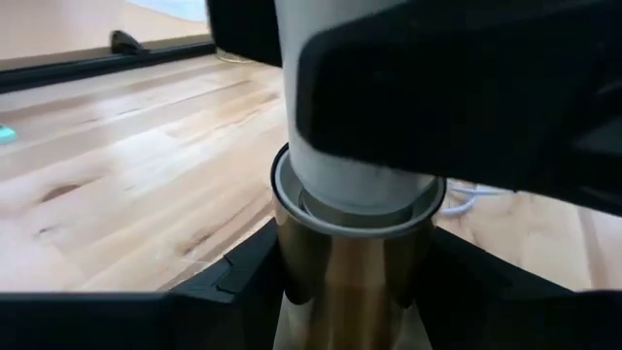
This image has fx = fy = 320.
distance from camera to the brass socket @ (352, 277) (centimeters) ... 6.9
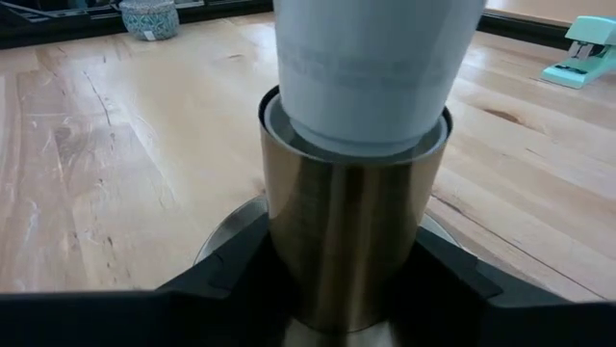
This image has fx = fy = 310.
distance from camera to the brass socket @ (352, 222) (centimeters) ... 6.5
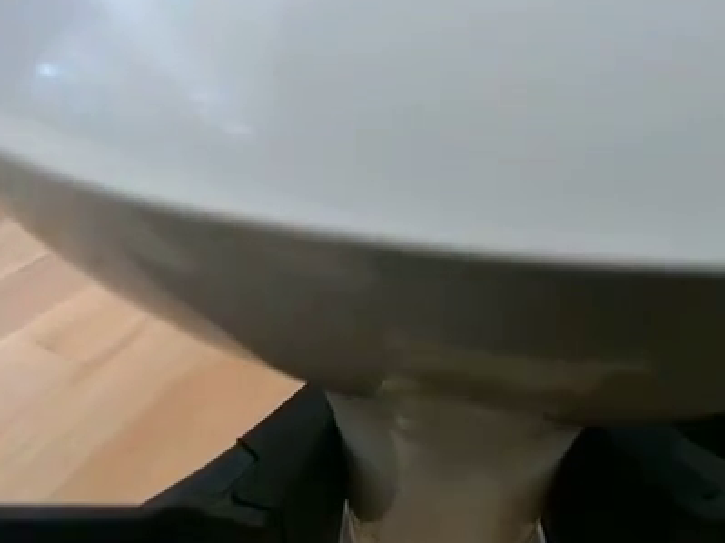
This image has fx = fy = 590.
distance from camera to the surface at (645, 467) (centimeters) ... 6.5
